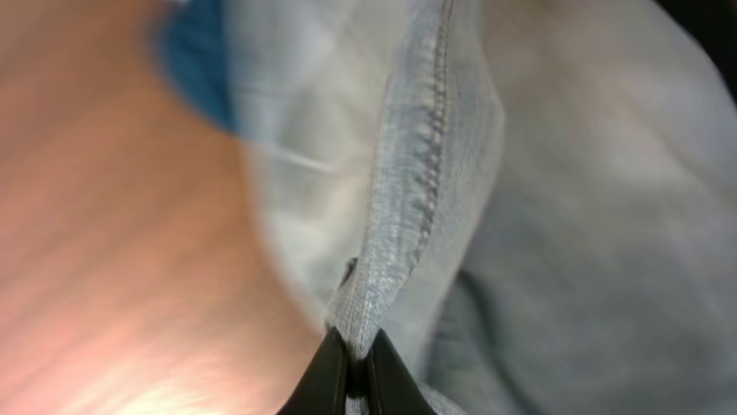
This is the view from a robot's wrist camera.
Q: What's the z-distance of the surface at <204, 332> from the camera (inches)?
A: approximately 12 inches
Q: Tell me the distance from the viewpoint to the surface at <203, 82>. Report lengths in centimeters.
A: approximately 36 centimeters
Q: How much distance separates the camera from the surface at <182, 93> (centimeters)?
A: approximately 38 centimeters
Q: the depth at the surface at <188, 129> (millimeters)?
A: approximately 368 millimeters
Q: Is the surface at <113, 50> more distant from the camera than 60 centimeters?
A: nope
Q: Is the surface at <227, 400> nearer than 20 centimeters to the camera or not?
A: nope
